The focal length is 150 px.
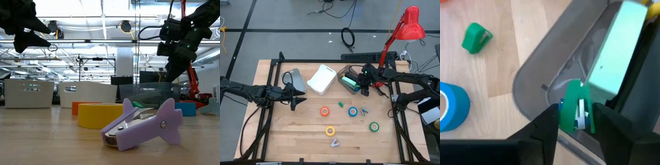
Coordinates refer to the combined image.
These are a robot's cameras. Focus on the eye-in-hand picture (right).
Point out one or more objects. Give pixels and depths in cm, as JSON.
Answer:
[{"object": "pale green stapler", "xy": [615, 50], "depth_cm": 13.3}, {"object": "small green stapler", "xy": [574, 110], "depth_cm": 10.2}]

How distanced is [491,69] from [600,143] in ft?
0.57

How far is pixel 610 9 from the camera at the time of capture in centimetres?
20.1

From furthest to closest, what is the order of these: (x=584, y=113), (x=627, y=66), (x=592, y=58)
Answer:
(x=592, y=58), (x=627, y=66), (x=584, y=113)

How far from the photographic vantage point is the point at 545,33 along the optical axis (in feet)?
0.69

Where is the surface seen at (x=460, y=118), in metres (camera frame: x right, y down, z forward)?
(-0.109, 0.044, 0.190)

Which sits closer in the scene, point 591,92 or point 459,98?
point 591,92

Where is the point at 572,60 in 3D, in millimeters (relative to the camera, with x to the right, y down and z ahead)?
(30, -29, 195)

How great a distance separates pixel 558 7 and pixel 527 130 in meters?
0.20

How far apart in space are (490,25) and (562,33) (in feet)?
0.35

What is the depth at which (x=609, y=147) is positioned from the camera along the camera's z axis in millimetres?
75

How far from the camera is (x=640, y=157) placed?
0.166 feet

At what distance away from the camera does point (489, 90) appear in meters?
0.20

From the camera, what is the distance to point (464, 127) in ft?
0.65

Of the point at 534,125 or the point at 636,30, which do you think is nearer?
the point at 534,125

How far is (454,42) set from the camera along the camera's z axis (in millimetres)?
226

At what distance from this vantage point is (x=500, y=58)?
0.21 m

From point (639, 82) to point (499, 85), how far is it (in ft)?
0.54
